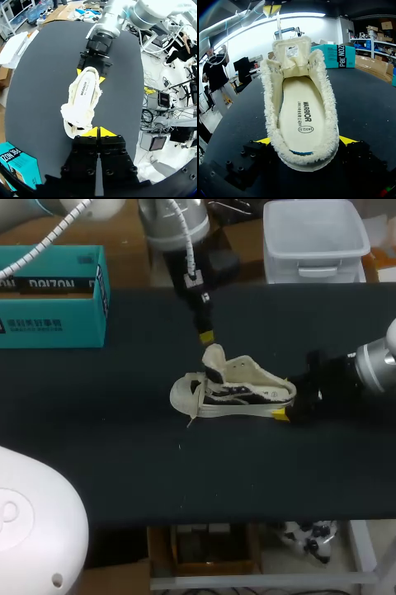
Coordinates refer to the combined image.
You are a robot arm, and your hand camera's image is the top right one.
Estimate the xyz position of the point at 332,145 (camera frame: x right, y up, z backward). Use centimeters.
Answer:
(2.8, -3.8, -5.8)

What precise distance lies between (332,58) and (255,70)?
4.279ft

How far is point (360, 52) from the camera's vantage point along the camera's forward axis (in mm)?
2277

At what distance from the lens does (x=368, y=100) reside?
0.517 ft

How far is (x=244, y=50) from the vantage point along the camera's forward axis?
2584mm

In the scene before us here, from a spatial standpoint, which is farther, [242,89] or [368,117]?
[242,89]

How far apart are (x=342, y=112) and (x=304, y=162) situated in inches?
4.76

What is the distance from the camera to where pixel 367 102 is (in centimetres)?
15.2

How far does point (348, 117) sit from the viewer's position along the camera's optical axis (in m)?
0.128

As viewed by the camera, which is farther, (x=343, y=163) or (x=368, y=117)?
(x=368, y=117)

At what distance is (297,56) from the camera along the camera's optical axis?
0.142 m

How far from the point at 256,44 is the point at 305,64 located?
11.756 feet

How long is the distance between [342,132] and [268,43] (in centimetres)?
354.3

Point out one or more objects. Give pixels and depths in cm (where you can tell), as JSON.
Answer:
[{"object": "shoe", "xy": [304, 107]}, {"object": "insole", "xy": [298, 119], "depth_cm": 9.6}]

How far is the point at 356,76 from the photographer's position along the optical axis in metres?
0.305

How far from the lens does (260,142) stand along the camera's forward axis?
0.243 ft

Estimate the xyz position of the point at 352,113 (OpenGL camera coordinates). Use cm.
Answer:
(10.2, -2.7, -13.4)

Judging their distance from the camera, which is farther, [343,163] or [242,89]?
[242,89]
